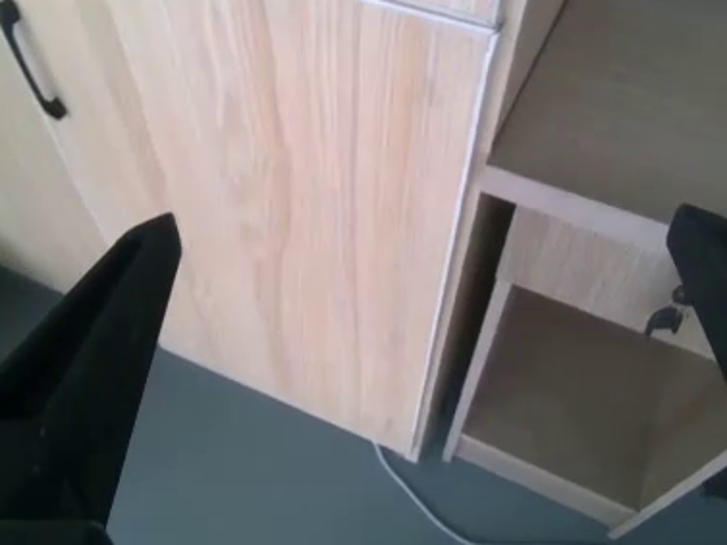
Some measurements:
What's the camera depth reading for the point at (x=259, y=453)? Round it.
99 cm.

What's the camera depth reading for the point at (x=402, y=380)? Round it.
75 cm.

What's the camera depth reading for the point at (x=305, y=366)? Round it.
84 cm.

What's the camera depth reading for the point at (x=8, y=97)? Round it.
63 cm.

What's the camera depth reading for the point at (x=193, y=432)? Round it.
101 cm.

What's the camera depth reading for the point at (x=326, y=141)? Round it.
48 cm.

